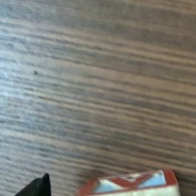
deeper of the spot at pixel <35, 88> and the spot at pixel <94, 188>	spot at pixel <35, 88>
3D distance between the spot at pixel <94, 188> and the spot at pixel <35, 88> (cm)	4.6
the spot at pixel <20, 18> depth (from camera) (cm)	12.5
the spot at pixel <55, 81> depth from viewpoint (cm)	12.0
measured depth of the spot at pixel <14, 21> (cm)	12.5
